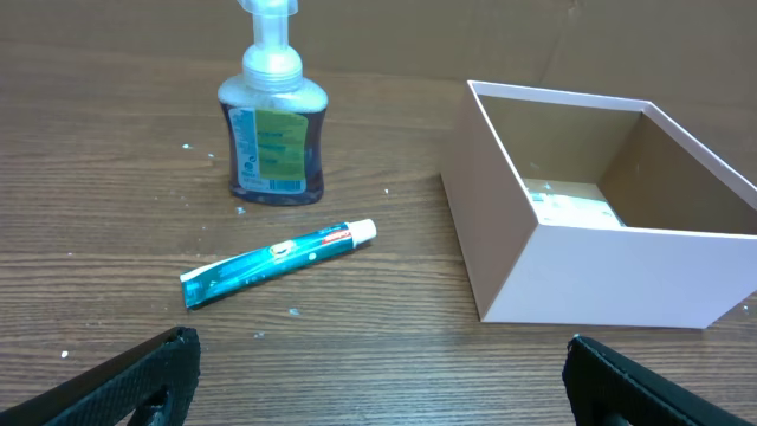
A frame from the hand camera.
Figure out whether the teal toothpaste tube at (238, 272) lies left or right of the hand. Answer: Left.
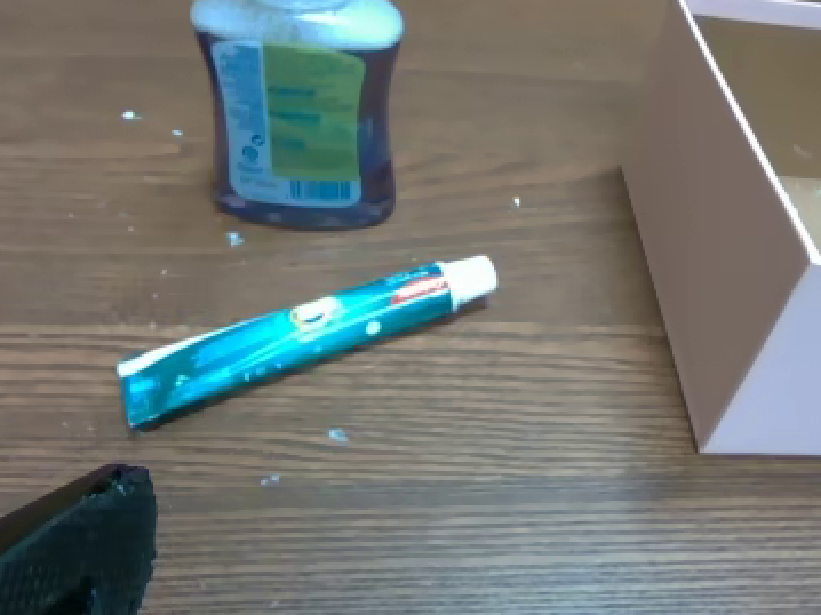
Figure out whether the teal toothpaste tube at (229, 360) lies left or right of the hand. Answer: Left.
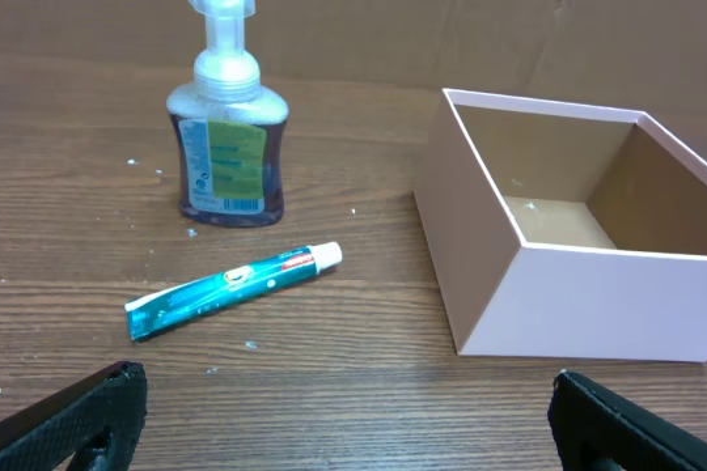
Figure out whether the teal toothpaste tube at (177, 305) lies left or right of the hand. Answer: Left.
